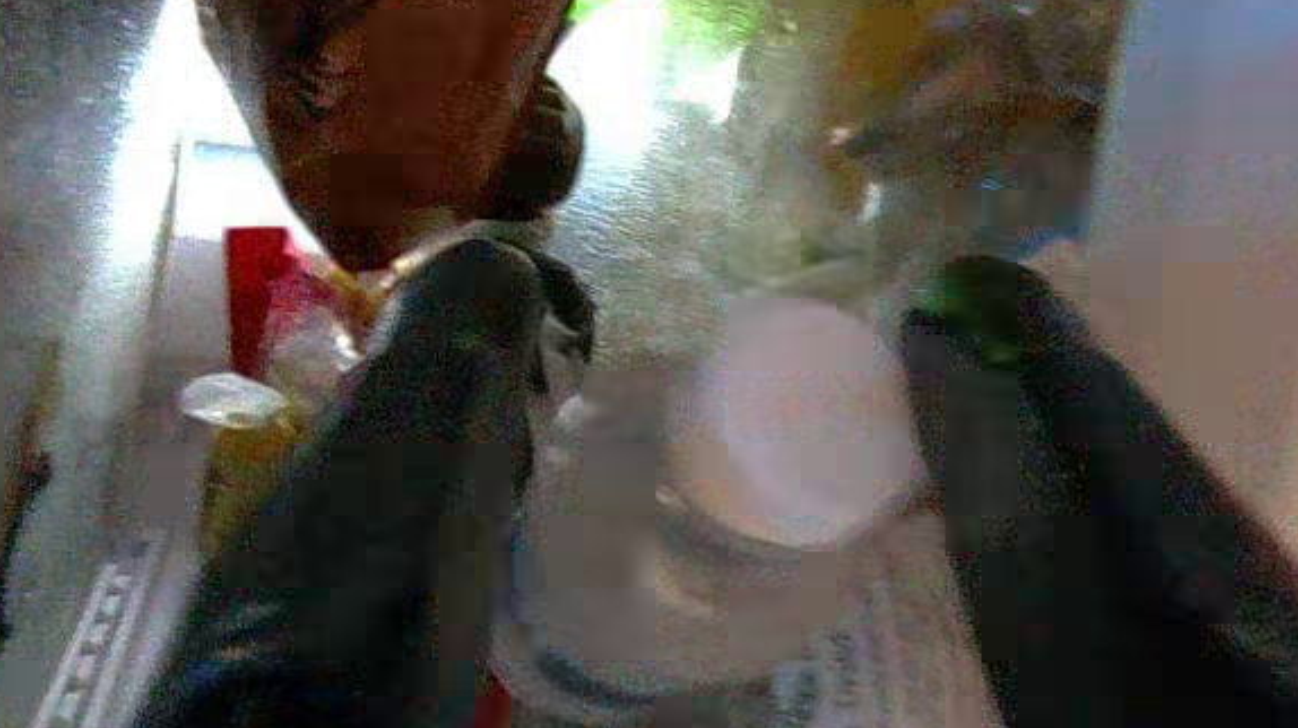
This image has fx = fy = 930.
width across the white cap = 24 mm
